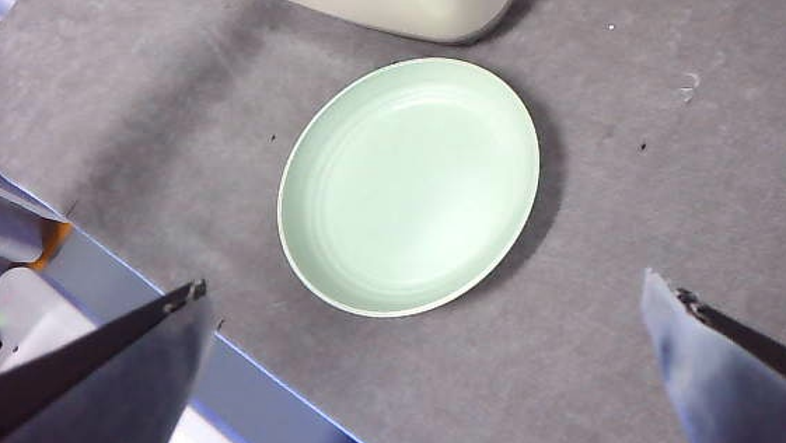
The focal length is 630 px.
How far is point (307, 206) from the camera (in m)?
0.476
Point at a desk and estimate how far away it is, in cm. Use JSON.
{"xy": [702, 121], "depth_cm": 40.8}
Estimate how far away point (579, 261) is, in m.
0.397
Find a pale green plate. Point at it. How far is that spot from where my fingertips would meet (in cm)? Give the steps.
Where the fingertips would meet: pixel (433, 297), depth ≈ 13.4 cm
Pale green plate: pixel (412, 187), depth ≈ 46.1 cm
Forward = object depth - fingertip depth = 46.1 - 13.4 = 32.7 cm
Right of the fingertips ≈ -1.6 cm
Down from the fingertips ≈ -1.8 cm
Total distance = sqrt(forward^2 + right^2 + down^2) = sqrt(32.7^2 + (-1.6)^2 + (-1.8)^2) = 32.8 cm
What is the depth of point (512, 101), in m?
0.440
